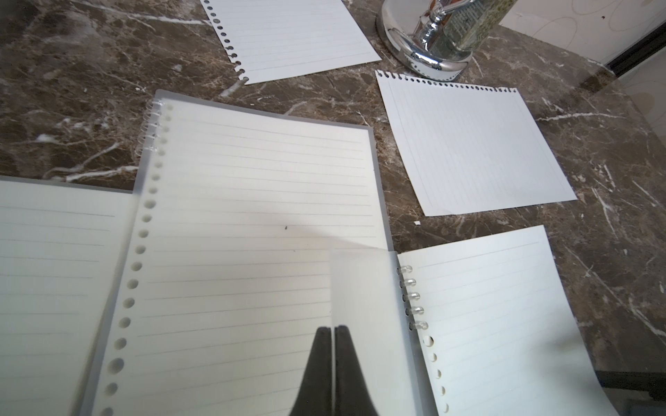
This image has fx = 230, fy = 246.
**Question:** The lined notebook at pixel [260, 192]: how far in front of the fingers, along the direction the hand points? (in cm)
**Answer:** 10.4

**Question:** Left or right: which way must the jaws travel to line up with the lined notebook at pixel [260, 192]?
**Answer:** left

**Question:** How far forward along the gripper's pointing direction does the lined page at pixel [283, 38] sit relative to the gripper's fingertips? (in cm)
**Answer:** 24.9

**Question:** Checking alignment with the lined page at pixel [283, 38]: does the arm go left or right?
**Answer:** left

